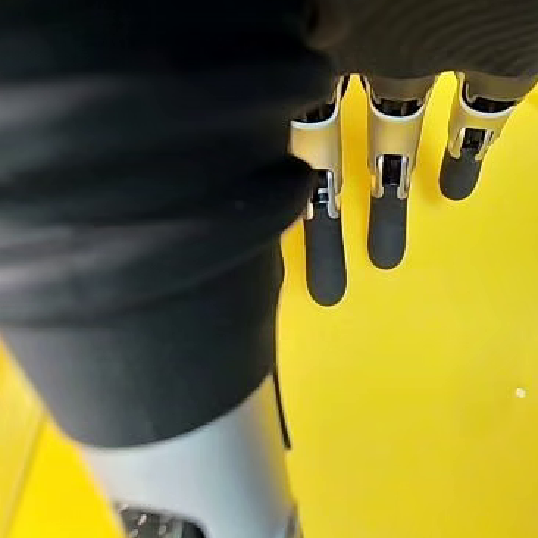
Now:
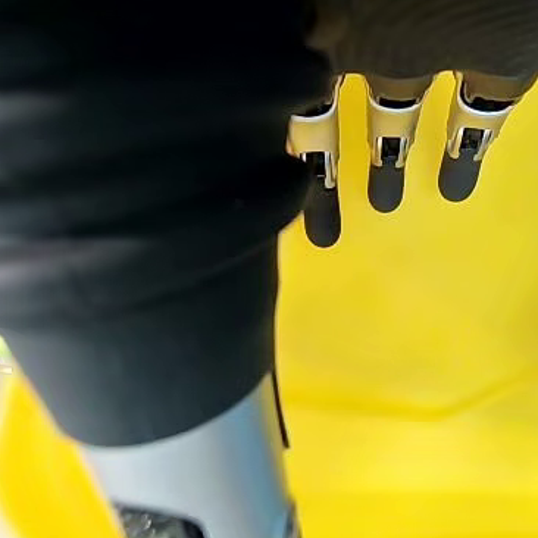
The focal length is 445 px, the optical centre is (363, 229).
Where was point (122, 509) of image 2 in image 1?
on the gripper
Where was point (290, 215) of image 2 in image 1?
on the gripper
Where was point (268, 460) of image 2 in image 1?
on the gripper
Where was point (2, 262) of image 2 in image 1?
on the gripper
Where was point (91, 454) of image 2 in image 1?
on the gripper
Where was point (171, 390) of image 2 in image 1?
on the gripper
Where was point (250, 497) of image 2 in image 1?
on the gripper
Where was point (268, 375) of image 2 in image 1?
on the gripper
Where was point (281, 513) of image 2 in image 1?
on the gripper
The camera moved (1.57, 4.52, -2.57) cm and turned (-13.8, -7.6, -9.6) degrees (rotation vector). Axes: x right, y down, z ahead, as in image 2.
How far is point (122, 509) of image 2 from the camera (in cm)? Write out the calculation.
Same point in image 1: it moves with the camera, so can't triangulate
Depth by eye ≈ 6.5 cm
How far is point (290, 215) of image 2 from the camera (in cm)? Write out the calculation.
Same point in image 1: it moves with the camera, so can't triangulate
Depth by eye ≈ 6.2 cm
